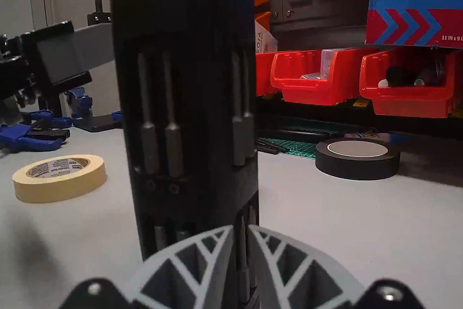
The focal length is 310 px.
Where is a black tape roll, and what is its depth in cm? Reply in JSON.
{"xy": [361, 160], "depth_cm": 36.8}
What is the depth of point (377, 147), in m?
0.415
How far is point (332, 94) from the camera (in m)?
0.409
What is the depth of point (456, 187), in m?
0.335
